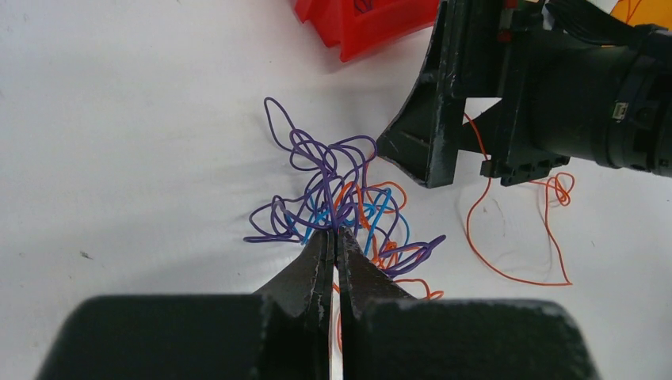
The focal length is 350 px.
Depth of the surface at (301, 190) from the viewer (m)? Answer in JSON.

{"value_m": 0.259}

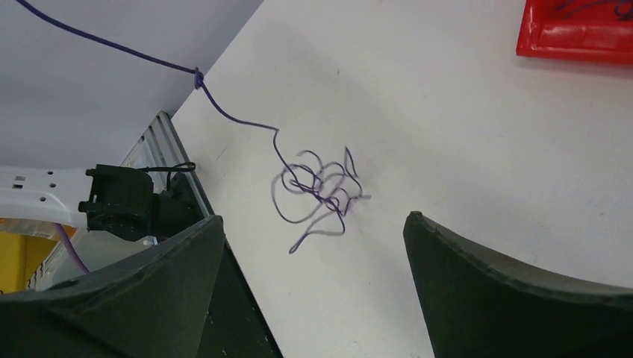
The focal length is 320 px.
Depth of the surface at (427, 133) from the viewer (m)? Answer in JSON.

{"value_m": 0.335}

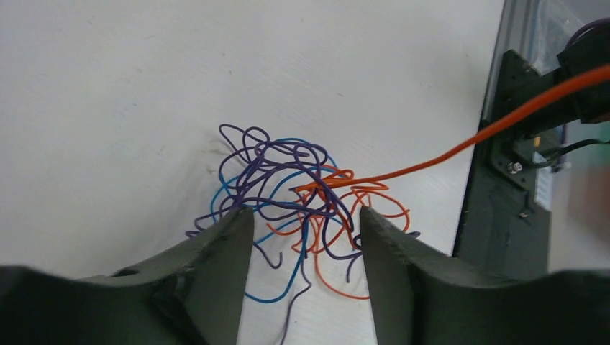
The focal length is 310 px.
Depth of the surface at (393, 193) from the viewer (m)? Answer in JSON.

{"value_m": 0.294}

